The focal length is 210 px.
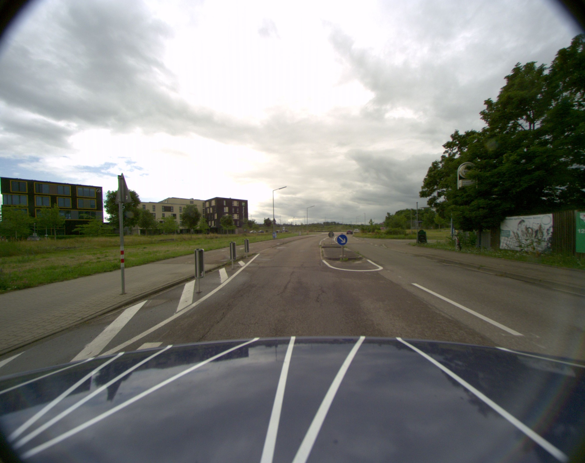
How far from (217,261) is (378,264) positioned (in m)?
8.36

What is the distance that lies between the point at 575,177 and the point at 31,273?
76.4ft

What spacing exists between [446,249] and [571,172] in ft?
21.0

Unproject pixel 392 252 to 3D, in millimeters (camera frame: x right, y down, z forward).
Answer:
(7423, 1372, 15398)

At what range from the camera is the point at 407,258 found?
12142 millimetres

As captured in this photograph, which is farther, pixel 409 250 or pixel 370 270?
pixel 409 250

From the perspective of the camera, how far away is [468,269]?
26.8 ft

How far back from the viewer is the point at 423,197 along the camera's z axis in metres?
22.5

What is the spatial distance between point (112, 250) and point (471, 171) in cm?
2838

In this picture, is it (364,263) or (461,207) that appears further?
(461,207)

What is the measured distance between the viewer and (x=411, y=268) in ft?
29.1

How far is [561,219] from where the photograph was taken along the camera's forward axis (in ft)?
26.7

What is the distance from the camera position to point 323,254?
1333cm

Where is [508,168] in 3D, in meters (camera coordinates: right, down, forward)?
(10.06, -3.07, 9.63)

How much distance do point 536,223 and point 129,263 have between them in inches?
748

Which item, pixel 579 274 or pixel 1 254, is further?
pixel 1 254

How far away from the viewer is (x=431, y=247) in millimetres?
15506

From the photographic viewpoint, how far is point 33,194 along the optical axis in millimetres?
53655

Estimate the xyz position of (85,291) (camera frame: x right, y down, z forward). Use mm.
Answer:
(-5972, 1637, 5890)

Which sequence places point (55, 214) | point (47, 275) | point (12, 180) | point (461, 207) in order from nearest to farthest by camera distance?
point (47, 275) → point (461, 207) → point (55, 214) → point (12, 180)

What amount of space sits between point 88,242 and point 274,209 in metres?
23.8

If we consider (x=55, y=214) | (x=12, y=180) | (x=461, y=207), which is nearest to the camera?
(x=461, y=207)

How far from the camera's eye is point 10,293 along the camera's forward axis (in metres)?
5.56
